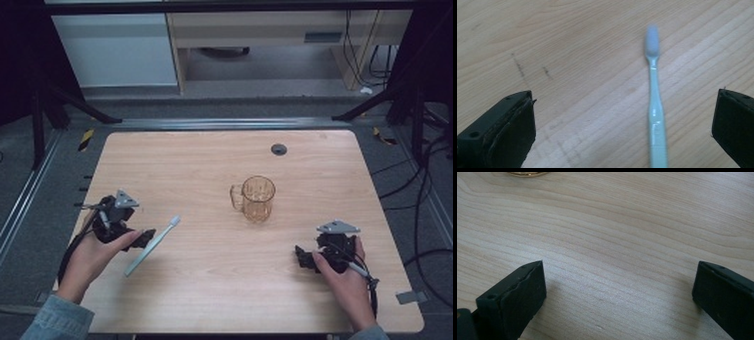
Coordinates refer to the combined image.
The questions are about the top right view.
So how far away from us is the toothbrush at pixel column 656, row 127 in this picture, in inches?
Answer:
6.5 in
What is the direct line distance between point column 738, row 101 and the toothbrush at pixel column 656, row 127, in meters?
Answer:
0.088 m
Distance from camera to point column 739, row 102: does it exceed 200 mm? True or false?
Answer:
False
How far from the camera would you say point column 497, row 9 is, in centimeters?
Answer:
22.8 cm
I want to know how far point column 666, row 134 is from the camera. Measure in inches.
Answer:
6.6 in
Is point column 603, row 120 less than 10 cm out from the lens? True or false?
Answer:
False
